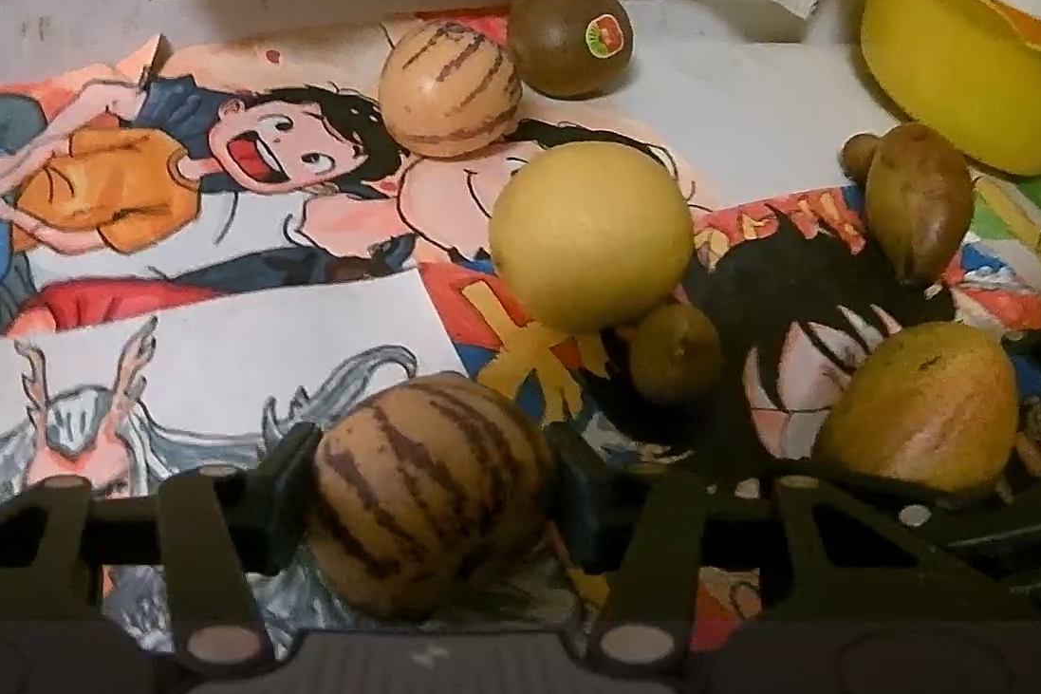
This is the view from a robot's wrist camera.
(1) Were the striped tan fruit located at column 432, row 487 swapped with the small brown round fruit located at column 674, row 349, would the striped tan fruit located at column 432, row 487 move toward the right side of the frame?
Solution: Yes
(2) To get the striped tan fruit located at column 432, row 487 sharp after focusing on the sticker located at column 605, row 37, would the focus have to move closer in?
Solution: Yes
(3) Were this image turned on its side clockwise, would the yellow round fruit located at column 590, row 230 be shown above or below the striped tan fruit located at column 432, row 487?
Solution: Below
(4) Rotating the picture 90 degrees counterclockwise, which would sit farther left, the striped tan fruit located at column 432, row 487 or the small brown round fruit located at column 674, row 349?
Solution: The small brown round fruit
